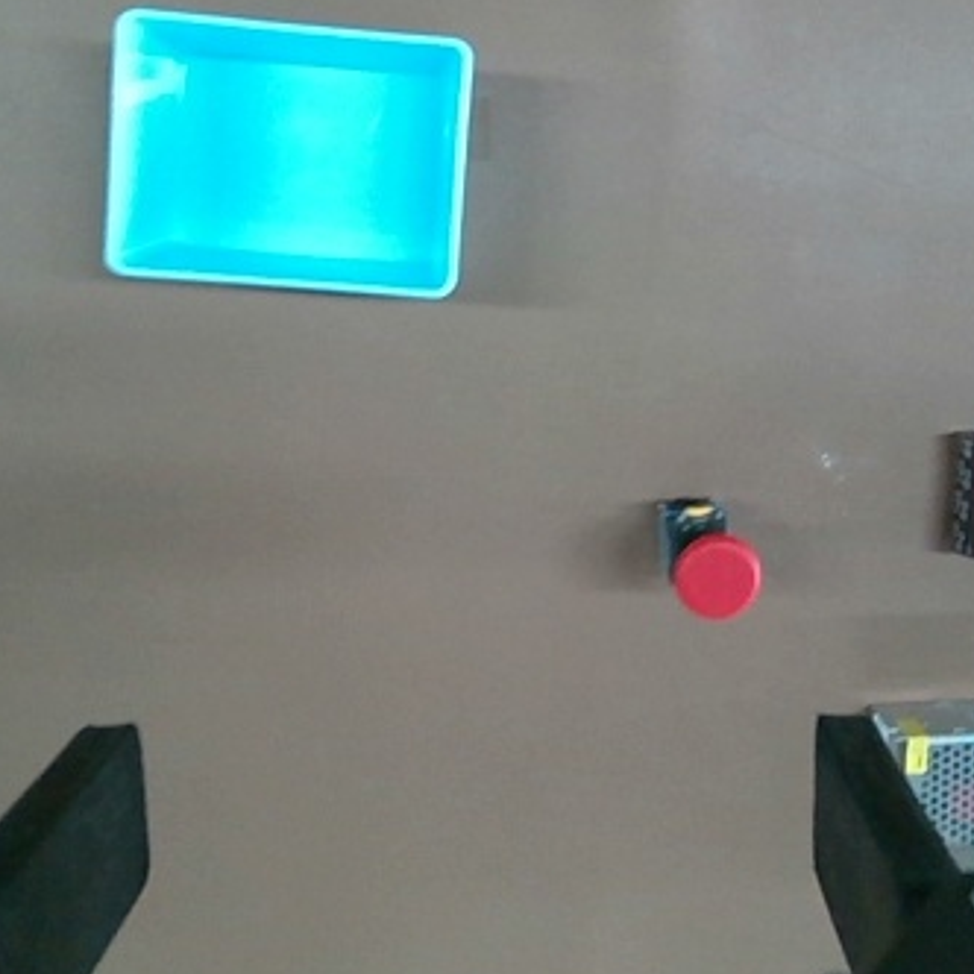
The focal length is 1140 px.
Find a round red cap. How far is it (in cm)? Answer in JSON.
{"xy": [714, 570], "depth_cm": 50.4}
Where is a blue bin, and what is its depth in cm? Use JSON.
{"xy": [291, 156], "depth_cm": 53.8}
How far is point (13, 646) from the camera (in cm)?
54.9
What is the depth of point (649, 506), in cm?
57.3
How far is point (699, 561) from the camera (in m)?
0.503
